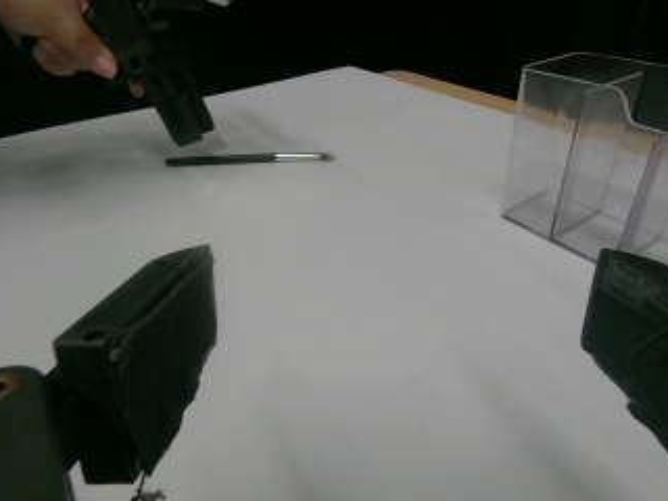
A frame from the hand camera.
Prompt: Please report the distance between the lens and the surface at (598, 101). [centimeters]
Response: About 22.8 centimeters from the camera.

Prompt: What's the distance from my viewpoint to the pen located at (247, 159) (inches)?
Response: I'd estimate 16.5 inches.

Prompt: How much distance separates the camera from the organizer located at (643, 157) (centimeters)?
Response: Close to 21.9 centimeters.

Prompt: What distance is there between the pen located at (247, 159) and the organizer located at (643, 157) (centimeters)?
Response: Best guess: 31.0 centimeters.

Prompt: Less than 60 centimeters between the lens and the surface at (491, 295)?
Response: yes

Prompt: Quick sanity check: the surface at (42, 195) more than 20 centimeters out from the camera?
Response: yes

